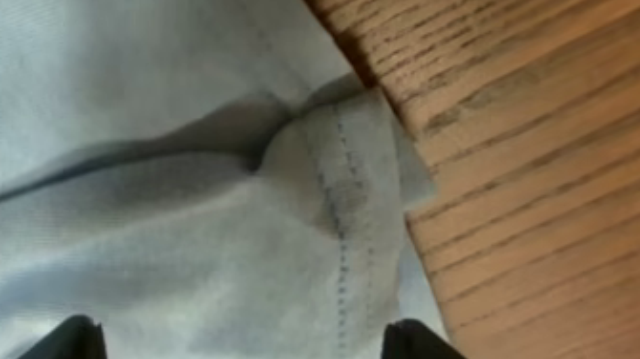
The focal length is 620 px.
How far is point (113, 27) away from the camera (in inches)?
4.27

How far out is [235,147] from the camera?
130 millimetres

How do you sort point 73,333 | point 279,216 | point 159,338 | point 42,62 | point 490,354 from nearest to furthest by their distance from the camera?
1. point 73,333
2. point 42,62
3. point 279,216
4. point 159,338
5. point 490,354

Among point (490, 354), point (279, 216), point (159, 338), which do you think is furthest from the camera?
point (490, 354)

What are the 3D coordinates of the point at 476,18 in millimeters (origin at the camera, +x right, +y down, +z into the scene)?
(29, -31, 120)

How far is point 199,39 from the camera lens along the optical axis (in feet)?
0.37

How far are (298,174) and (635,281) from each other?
0.10 metres

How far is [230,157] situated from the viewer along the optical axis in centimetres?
13.0

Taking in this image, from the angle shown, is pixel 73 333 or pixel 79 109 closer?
pixel 73 333

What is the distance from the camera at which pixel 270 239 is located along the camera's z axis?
0.14 metres

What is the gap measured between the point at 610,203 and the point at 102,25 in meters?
0.12

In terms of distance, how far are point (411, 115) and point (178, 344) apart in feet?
0.27

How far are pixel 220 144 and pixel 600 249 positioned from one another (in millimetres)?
99

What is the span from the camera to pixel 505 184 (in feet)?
0.48

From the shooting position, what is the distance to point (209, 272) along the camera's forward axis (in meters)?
0.14

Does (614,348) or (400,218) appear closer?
(400,218)

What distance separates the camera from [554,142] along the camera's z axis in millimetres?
141

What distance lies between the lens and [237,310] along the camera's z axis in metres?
0.15

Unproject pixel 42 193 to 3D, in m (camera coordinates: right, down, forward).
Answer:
(-0.059, 0.003, 0.127)

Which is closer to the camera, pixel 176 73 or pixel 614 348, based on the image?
pixel 176 73

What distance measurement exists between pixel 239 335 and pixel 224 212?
0.04m

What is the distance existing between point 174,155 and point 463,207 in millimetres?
68

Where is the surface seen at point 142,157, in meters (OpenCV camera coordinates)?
(-0.038, -0.005, 0.128)
